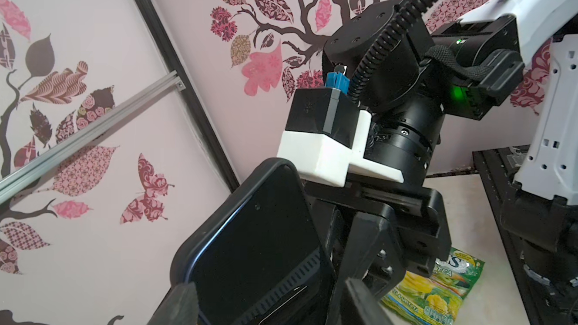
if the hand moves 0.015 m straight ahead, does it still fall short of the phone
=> yes
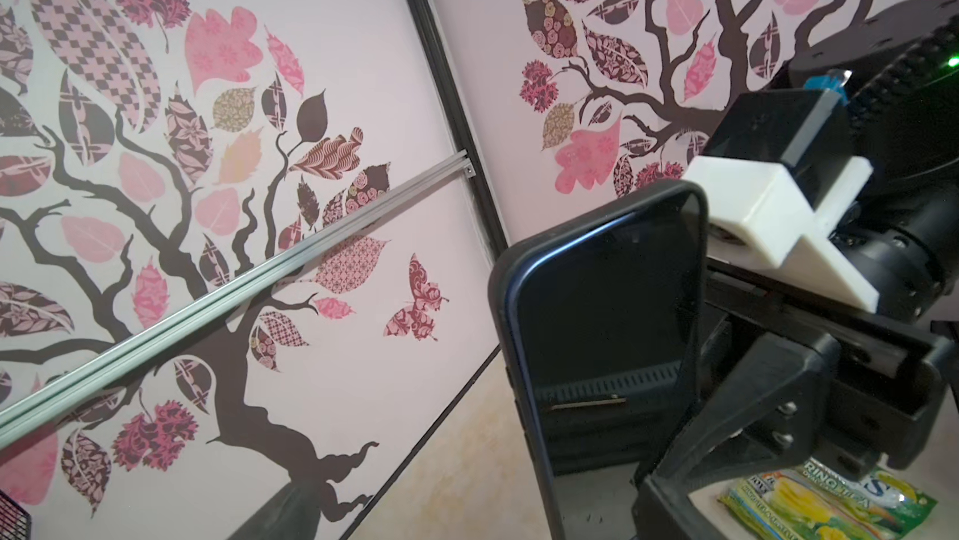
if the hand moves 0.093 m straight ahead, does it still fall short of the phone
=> no
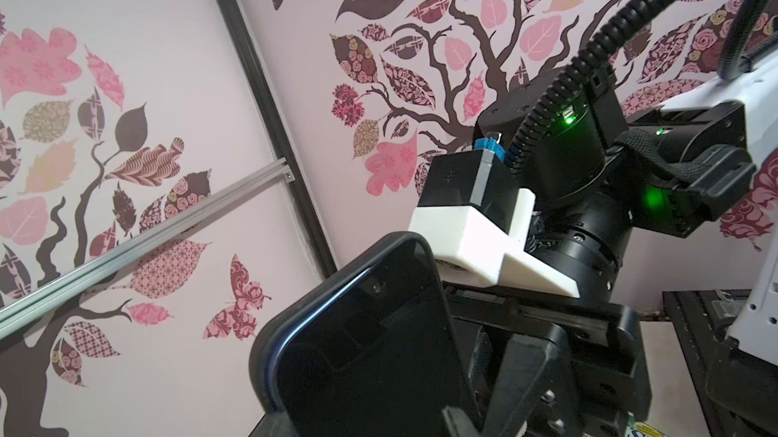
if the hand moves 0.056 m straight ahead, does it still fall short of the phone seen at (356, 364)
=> no
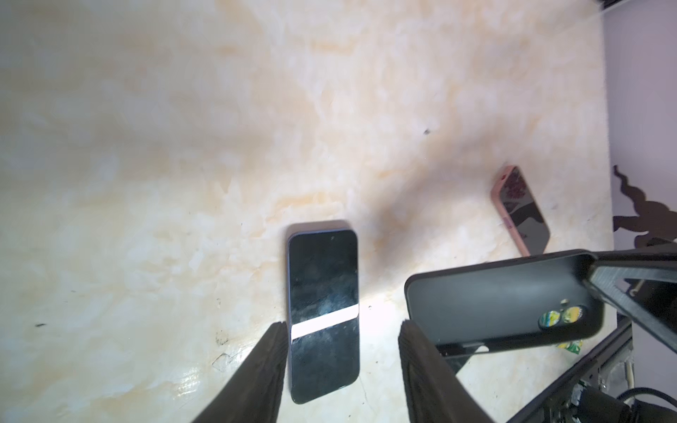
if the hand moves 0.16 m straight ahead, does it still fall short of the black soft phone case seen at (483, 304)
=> no
